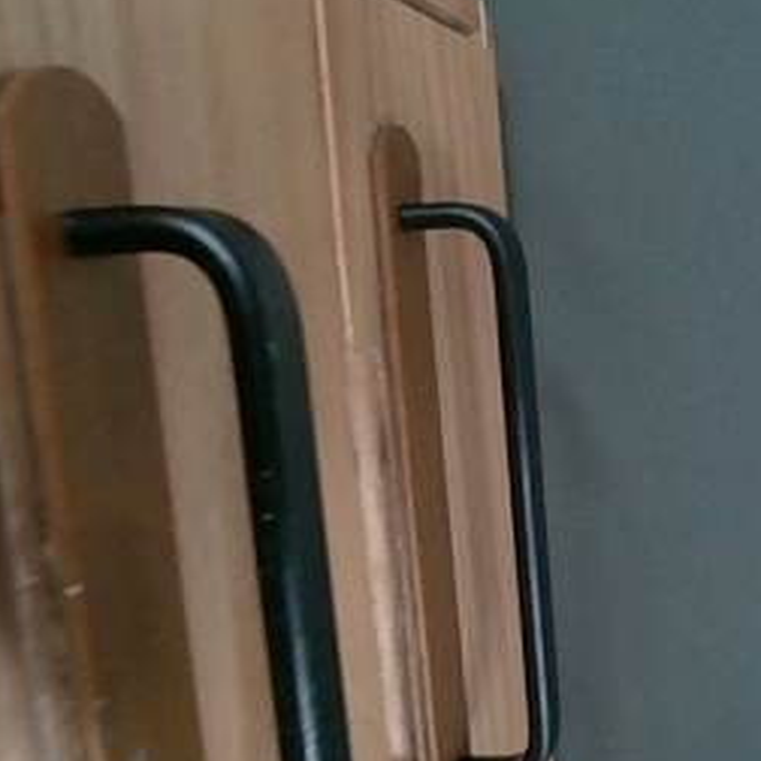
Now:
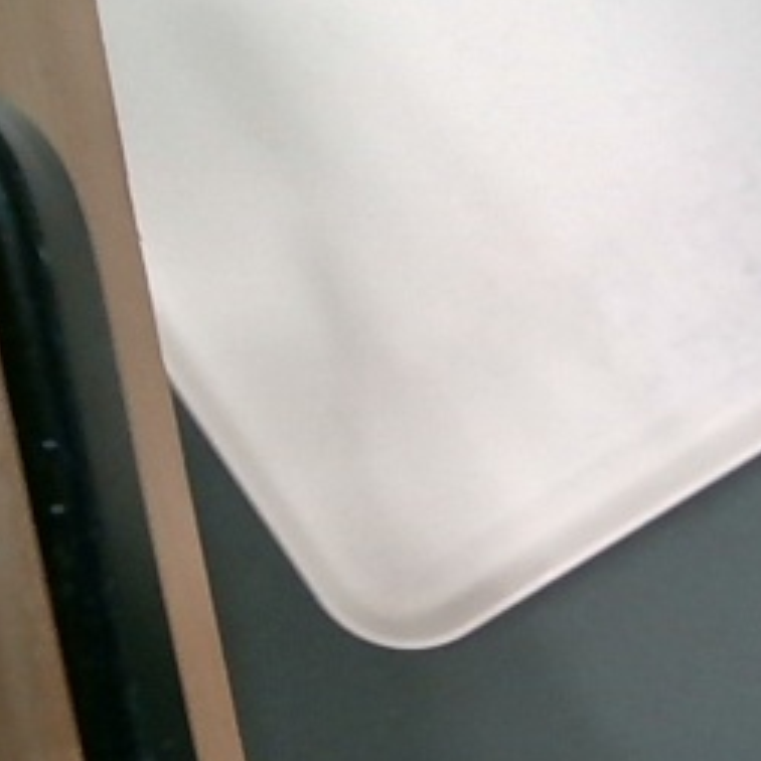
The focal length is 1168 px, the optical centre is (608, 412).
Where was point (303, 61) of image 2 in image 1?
out of view
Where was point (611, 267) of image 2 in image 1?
out of view
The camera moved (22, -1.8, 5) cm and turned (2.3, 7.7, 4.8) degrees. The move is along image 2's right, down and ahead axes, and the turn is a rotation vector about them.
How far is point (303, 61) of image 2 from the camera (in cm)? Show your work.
Match in image 1: out of view, so can't triangulate
Depth ≈ 37.3 cm
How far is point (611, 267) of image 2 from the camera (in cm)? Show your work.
Match in image 1: out of view, so can't triangulate
Depth ≈ 37.9 cm
